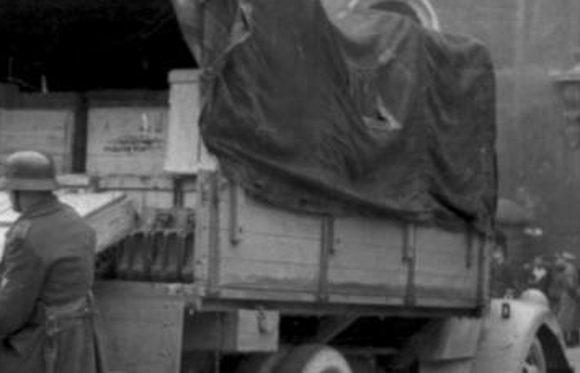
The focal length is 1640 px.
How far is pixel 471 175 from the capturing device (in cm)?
1131

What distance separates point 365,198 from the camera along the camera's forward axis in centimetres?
976

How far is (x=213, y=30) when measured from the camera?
28.4 feet

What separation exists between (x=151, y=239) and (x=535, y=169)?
21.2 m

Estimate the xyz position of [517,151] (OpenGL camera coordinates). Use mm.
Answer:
(4071, 626, -29611)

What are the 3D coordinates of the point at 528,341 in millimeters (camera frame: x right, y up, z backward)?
(1772, -1148, -12219)

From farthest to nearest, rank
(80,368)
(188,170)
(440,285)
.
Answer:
(440,285) → (188,170) → (80,368)

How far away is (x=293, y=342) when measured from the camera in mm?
9891

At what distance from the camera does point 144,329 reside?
8.38 metres

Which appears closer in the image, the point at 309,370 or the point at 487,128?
the point at 309,370

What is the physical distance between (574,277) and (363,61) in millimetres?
15549

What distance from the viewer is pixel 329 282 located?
9528mm

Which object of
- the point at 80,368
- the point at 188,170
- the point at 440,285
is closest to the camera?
the point at 80,368

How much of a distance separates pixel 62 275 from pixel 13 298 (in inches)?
10.5

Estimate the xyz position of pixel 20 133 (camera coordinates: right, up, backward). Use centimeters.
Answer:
(-162, 32, -986)

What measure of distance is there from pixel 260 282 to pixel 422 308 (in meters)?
2.36

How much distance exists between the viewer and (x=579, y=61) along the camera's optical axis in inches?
1137

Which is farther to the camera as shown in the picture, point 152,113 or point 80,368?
point 152,113

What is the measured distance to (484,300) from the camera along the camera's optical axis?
1176 cm

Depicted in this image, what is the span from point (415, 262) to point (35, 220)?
368 centimetres

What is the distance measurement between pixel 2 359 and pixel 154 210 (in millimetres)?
1722

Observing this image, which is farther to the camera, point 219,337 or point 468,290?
point 468,290

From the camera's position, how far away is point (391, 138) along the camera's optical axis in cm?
1016
